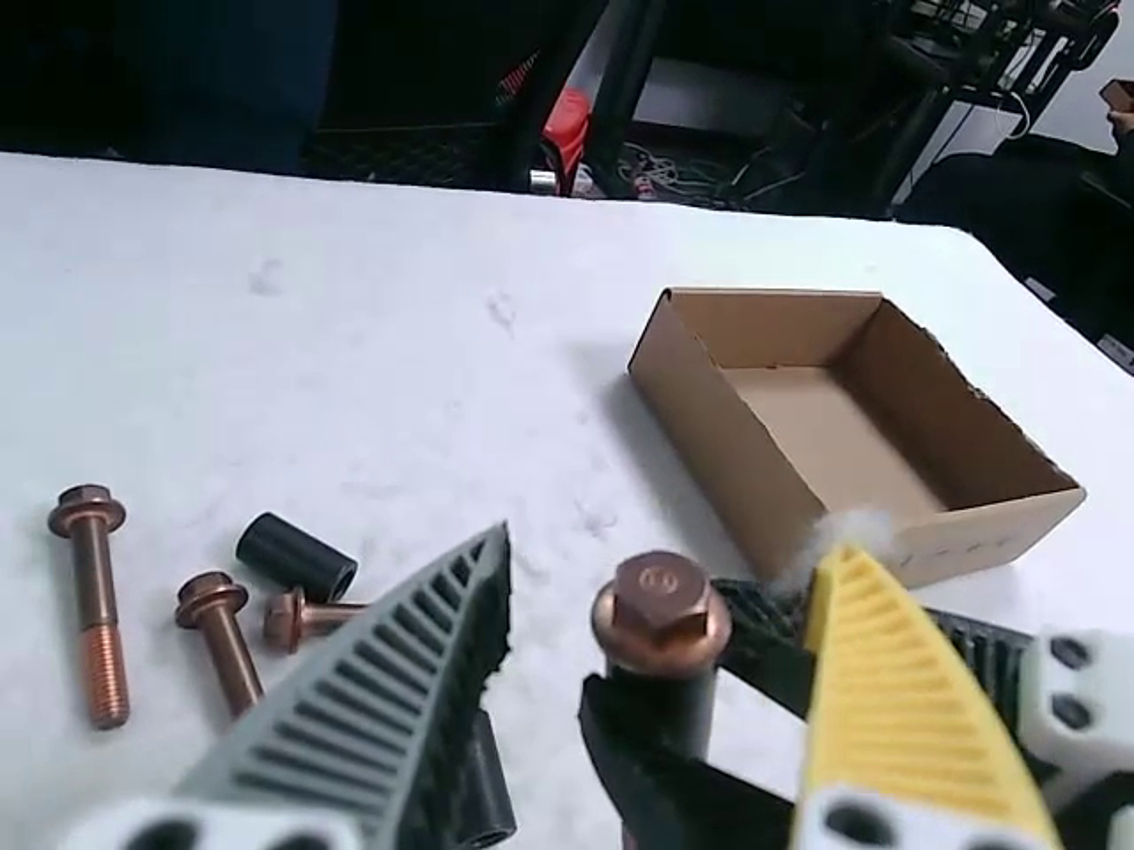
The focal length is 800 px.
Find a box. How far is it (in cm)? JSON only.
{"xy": [805, 406], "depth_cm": 40.0}
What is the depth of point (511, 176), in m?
0.663
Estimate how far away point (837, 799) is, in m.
0.074
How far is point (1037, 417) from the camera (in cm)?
47.4
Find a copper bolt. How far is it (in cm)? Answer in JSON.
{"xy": [209, 601], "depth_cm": 22.4}
